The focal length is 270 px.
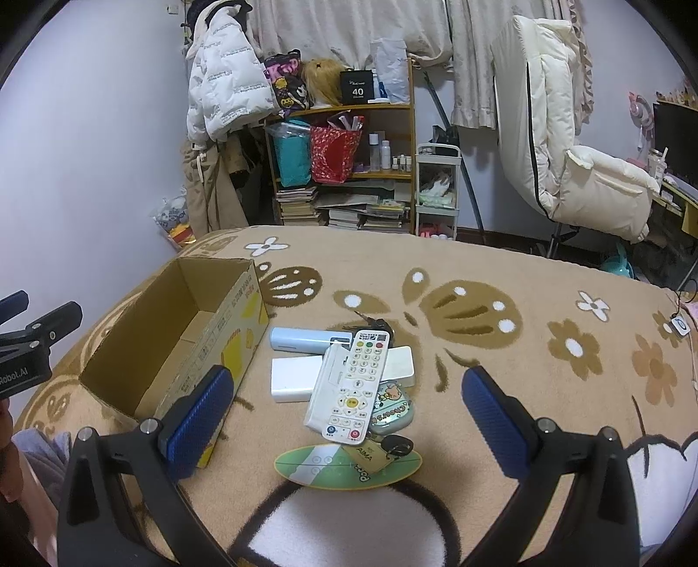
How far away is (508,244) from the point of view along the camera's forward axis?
1356 millimetres

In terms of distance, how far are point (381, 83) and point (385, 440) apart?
4.114ft

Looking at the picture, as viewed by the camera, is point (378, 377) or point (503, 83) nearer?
point (378, 377)

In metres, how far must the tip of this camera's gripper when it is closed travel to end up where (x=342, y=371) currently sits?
0.180

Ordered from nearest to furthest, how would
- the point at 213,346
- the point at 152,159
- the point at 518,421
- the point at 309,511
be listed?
the point at 518,421 < the point at 309,511 < the point at 213,346 < the point at 152,159

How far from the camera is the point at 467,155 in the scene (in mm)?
1187

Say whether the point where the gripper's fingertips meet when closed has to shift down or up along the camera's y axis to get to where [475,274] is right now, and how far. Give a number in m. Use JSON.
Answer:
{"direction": "up", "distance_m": 0.064}

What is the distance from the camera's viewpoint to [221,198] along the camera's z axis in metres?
1.218

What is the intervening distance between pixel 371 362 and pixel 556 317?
0.330 metres

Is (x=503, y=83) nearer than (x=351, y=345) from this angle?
No

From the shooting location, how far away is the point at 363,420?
23.6 cm

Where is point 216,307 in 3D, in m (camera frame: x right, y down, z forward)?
(-0.214, 0.029, 0.404)

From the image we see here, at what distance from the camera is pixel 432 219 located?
1304 millimetres

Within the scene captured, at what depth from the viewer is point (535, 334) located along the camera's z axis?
33.0 cm

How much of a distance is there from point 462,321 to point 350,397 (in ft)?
0.705

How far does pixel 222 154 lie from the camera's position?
111.9cm

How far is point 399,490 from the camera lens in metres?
0.203

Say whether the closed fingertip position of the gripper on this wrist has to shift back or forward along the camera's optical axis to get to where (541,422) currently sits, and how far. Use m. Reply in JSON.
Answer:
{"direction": "back", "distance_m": 0.069}

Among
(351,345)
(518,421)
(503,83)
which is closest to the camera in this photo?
(518,421)

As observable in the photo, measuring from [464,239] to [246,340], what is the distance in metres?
1.413

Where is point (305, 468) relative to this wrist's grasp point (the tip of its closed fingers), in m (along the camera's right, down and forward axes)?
(-0.043, 0.142, 0.096)

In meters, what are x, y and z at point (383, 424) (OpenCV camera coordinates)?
(0.037, 0.138, 0.249)

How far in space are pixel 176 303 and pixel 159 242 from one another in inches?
46.74

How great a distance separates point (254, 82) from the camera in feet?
2.538

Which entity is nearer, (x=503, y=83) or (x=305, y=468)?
(x=305, y=468)

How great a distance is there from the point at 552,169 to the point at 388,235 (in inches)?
23.05

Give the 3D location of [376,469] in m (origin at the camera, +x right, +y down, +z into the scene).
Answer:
(0.028, 0.171, 0.213)
